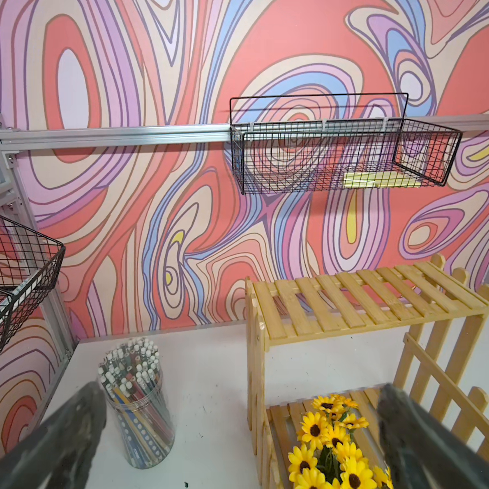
Move the end effector until it points at the sunflower pots seen at (x=335, y=448) — how far in each direction, sideways and vertical (centimetres)? No need to be exact. Tell me briefly.

Approximately 11cm to the right and 24cm down.

After going 20cm forward, am I still short of the sunflower pots seen at (x=335, y=448)? Reply YES or NO.

NO.

